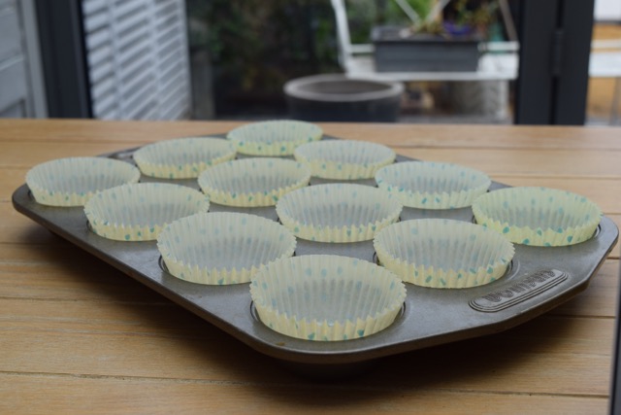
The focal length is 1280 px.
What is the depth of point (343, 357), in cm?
57.7
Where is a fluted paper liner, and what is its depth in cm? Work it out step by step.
Position in the image: (326, 297)
Opposite edges: (250, 293), (404, 299)
Apparent size = sqrt((404 - 250)**2 + (299 - 293)**2) = 154 px
Actual size ~ 7.5 cm
Distance = focal length * actual size / apparent size = 1280 * 7.5 / 154 = 62.3 cm
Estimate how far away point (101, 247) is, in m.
0.667
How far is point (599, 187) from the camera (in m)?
0.785
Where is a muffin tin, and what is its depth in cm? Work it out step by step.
Position in the image: (415, 314)
Opposite edges: (13, 202), (580, 290)
Apparent size = sqrt((580 - 13)**2 + (290 - 202)**2) = 574 px
Actual size ~ 27.7 cm
Distance = focal length * actual size / apparent size = 1280 * 27.7 / 574 = 61.8 cm
